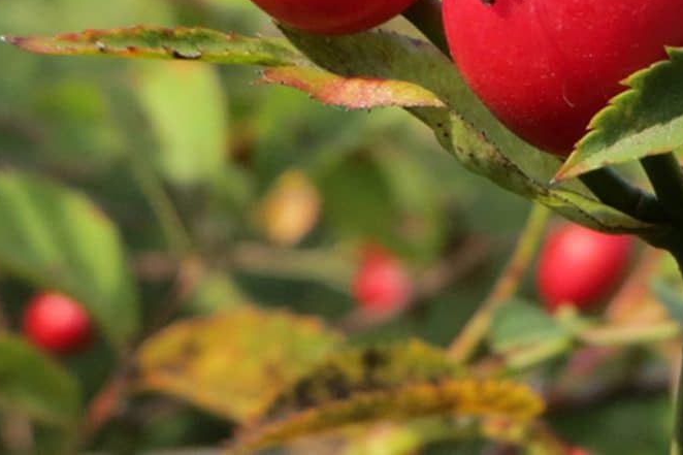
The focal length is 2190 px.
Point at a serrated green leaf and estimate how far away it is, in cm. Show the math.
Position in the image: (164, 45)
Edge pixels: (3, 37), (298, 54)
Span in pixels = √((298 - 3)² + (54 - 37)²) = 295 px
Real span ≈ 1.8 cm
Distance = focal length × real span / span in pixels = 2190 × 1.8 / 295 = 13.4 cm
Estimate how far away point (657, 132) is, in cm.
12.1
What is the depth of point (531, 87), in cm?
12.7
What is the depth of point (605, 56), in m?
0.127
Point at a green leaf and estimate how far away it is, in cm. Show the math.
Position in the image: (463, 122)
Edge pixels: (286, 31), (646, 232)
Span in pixels = √((646 - 286)² + (232 - 31)²) = 412 px
Real span ≈ 2.6 cm
Distance = focal length × real span / span in pixels = 2190 × 2.6 / 412 = 13.8 cm
